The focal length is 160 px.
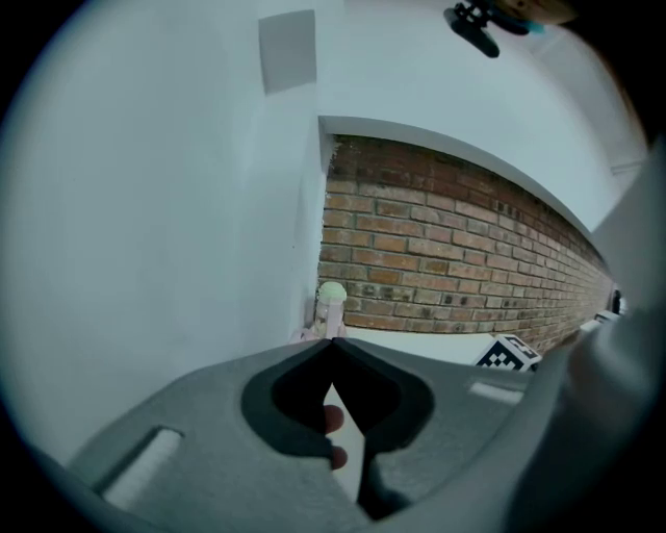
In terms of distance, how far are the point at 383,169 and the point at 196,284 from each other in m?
0.637

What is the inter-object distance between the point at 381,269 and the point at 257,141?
0.529 meters

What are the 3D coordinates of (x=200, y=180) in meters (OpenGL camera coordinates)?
(-0.255, 0.160, -0.227)

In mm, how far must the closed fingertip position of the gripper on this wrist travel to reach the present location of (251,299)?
330

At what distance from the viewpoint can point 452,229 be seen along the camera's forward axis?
0.490 meters

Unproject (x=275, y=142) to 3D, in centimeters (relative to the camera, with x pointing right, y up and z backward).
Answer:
(-13.8, 29.2, -30.8)

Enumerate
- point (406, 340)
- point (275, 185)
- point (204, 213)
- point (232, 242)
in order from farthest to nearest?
point (406, 340), point (232, 242), point (275, 185), point (204, 213)

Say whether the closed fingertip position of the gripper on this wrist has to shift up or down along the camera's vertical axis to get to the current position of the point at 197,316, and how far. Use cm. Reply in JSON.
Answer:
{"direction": "down", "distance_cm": 6.6}

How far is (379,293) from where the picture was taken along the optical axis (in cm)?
54.2

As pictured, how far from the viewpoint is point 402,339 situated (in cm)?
50.1

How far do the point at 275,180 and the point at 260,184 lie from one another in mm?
37

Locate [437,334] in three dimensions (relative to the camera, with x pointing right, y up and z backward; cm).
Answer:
(42.5, -28.9, -53.6)

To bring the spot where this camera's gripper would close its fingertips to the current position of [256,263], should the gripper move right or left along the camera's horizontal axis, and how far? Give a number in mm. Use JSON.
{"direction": "left", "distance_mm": 189}

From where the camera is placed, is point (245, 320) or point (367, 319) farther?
point (367, 319)

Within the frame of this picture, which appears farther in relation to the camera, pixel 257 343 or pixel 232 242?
pixel 257 343

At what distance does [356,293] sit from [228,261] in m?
0.412

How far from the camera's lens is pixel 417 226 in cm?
50.1

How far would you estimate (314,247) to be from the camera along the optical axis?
1.664 feet

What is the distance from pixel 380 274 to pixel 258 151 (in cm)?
51.4

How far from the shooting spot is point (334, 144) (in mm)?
482

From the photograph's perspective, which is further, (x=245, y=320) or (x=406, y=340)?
(x=406, y=340)

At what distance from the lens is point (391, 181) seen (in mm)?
487

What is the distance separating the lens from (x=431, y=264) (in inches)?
20.19

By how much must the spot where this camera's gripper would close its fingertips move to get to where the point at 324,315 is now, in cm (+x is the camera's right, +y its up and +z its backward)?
(-3.2, -9.3, -31.6)

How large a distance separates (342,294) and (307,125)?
449 mm

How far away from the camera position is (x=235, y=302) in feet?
1.215

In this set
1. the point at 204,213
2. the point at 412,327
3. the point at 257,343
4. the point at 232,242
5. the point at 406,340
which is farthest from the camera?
the point at 412,327
